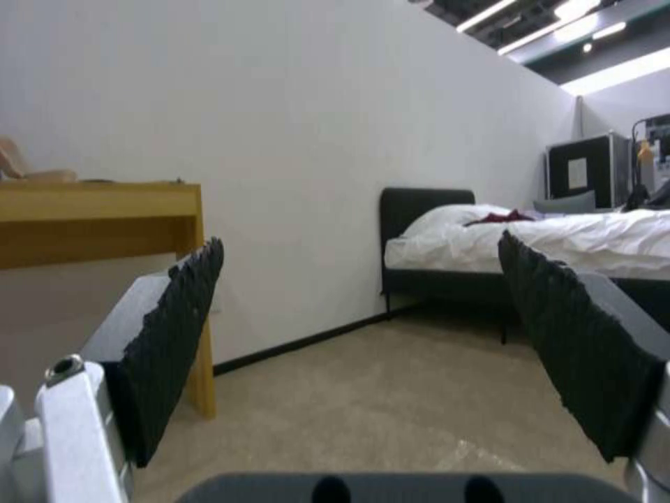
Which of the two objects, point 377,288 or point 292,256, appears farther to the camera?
point 377,288

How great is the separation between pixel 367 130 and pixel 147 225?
5.453ft

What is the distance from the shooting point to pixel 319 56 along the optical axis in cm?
236.8

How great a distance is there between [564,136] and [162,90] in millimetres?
5729

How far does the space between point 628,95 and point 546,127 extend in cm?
168.7

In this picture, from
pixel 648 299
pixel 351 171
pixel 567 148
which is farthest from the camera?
pixel 567 148

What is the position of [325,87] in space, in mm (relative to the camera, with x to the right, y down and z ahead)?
(-75, -876, 2409)

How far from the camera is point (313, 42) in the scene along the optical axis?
2.342m

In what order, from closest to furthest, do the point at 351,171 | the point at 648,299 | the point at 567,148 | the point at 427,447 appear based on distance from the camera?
the point at 427,447 → the point at 648,299 → the point at 351,171 → the point at 567,148

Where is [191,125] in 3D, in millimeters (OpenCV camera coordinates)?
(-786, -520, 1847)

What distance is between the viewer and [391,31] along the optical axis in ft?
9.254

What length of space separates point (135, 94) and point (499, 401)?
1995mm

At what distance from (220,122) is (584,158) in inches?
184.07

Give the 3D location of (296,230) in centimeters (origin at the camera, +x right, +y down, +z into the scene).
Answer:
(-26.0, -11.3, 226.8)

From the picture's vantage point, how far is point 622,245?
160.5cm

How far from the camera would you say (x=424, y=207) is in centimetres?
300.5

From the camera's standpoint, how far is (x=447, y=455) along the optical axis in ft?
3.638

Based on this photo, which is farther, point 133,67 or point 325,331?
point 325,331

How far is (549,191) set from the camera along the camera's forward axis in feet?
15.621

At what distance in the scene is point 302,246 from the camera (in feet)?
7.536

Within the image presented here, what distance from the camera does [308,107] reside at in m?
2.323

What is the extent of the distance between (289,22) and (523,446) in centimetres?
215.7

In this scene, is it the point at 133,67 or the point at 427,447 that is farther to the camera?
the point at 133,67
